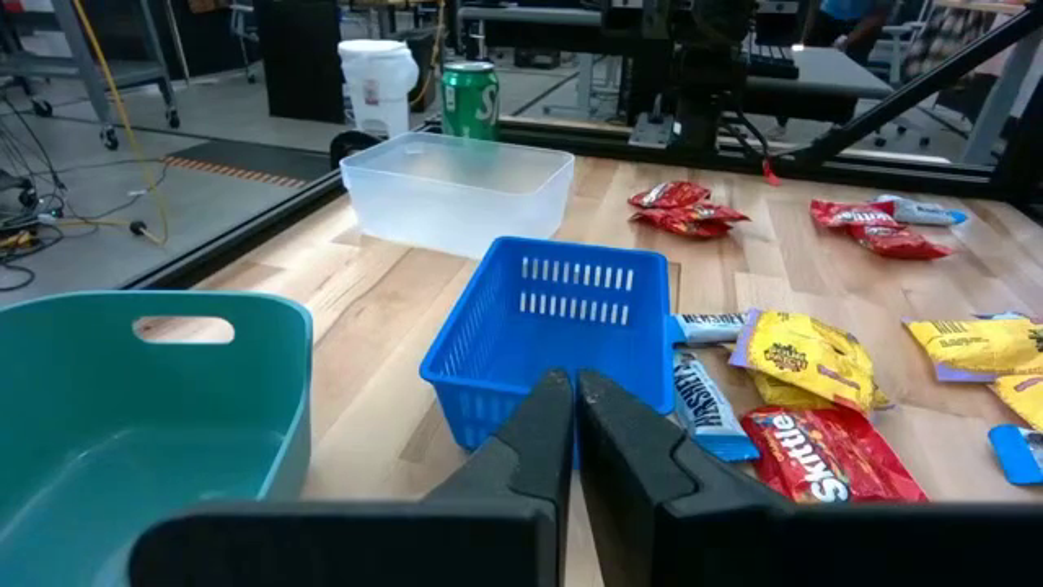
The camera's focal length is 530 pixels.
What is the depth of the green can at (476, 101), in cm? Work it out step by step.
Real span ≈ 6.0 cm
Endpoints: (442, 101), (497, 101)
Span in the image = 497 - 442 = 55 px
Depth = focal length * real span / span in the image = 530 * 6.0 / 55 = 57.8 cm
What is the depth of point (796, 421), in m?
0.270
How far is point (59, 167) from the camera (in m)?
3.151
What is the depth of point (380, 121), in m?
3.792
